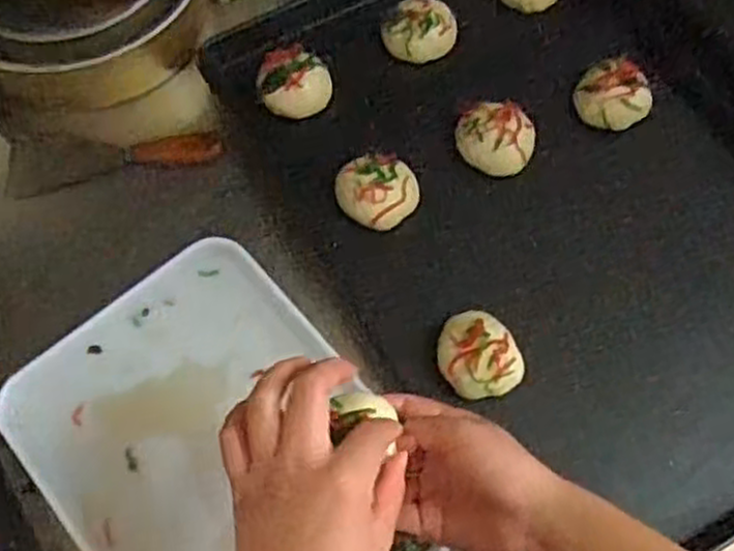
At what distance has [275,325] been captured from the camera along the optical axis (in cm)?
68.0

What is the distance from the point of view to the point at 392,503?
1.491 ft

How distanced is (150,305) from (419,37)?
1.149ft

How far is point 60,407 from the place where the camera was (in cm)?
64.4

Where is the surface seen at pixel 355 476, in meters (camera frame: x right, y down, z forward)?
(-0.006, 0.104, 0.421)

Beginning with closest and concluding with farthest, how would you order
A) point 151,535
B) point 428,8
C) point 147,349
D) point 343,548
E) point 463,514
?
point 343,548 → point 463,514 → point 151,535 → point 147,349 → point 428,8

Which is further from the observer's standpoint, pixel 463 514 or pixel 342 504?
pixel 463 514

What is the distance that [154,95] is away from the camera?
84.4 cm

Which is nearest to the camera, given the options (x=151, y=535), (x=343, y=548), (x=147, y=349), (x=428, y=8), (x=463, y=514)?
(x=343, y=548)

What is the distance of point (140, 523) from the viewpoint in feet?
2.03

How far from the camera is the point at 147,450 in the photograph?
0.64 meters

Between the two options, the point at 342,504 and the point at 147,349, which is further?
the point at 147,349

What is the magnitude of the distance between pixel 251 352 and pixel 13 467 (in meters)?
0.20

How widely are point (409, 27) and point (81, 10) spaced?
304mm

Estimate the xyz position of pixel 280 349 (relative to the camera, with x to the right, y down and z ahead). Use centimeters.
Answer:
(-7.2, 6.1, 67.6)

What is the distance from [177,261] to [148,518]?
0.21 meters

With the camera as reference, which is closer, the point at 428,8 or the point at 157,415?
the point at 157,415

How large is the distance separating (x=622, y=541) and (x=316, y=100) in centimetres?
47.3

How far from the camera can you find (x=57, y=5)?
2.423 ft

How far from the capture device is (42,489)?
61.5 cm

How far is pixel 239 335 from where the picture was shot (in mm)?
682

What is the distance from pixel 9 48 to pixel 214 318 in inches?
12.21

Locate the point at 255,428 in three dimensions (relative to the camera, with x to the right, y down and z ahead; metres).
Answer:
(-0.060, 0.082, 0.437)
